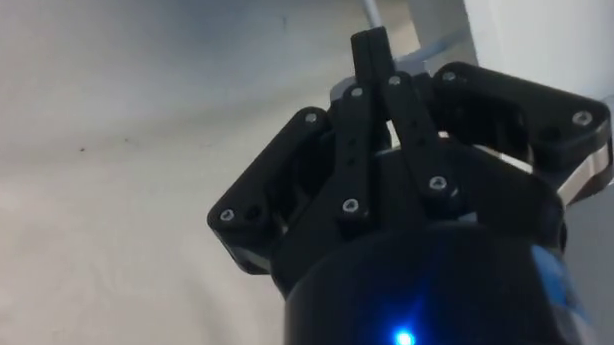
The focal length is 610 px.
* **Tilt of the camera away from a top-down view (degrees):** 42
